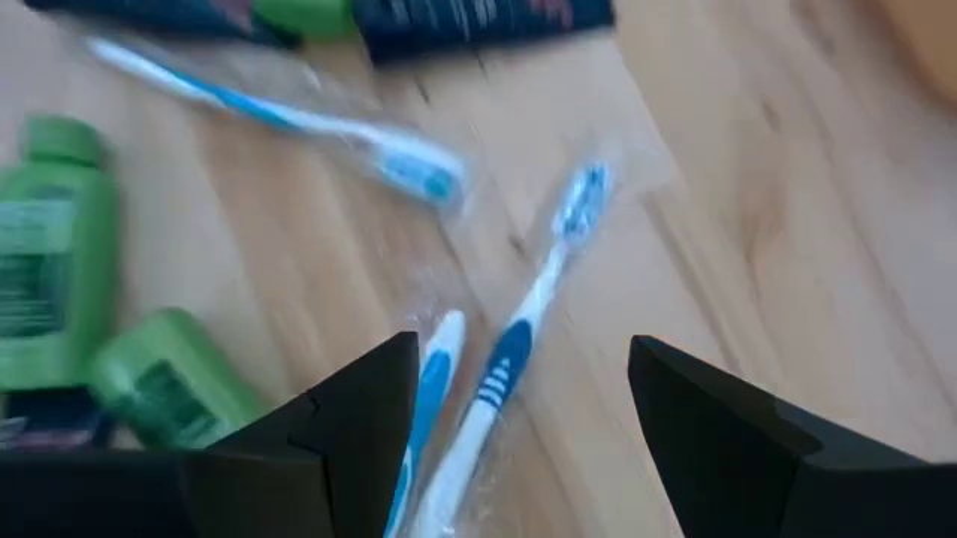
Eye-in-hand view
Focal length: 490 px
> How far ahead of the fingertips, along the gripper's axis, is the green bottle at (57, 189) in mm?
77
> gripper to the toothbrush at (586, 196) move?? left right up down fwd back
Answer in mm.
30 to the right, 17 up, 86 forward
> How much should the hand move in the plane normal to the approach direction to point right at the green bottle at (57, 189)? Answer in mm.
163 to the left, 22 up
